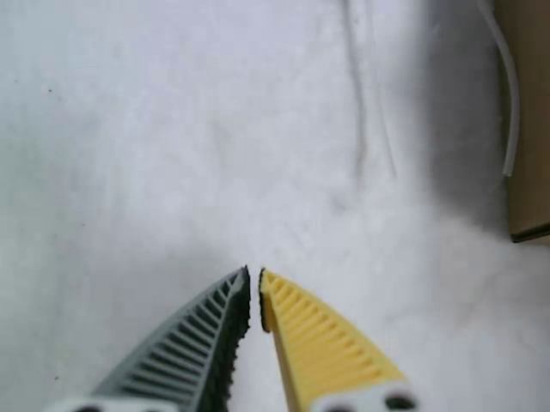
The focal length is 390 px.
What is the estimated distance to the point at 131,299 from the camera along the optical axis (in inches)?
6.23

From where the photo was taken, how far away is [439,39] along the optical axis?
178 mm

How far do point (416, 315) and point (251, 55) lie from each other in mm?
134

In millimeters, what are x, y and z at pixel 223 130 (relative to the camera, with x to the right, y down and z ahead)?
(-24, -34, 173)

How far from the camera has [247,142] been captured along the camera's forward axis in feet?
0.56

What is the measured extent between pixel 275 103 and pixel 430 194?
3.06 inches

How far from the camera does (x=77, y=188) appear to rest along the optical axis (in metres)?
0.17

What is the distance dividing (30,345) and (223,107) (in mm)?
127

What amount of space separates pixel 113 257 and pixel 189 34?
0.11m

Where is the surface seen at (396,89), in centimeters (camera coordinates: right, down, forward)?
(5.4, -5.3, 17.4)

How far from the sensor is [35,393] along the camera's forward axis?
0.497ft

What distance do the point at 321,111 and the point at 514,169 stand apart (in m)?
0.08

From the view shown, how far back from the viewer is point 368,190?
163 mm

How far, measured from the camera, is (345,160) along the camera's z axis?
16.6 cm

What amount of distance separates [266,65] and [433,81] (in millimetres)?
75

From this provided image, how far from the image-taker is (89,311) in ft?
0.52

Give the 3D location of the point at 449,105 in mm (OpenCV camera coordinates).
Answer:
(76, -45, 170)

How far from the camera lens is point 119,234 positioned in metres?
0.17
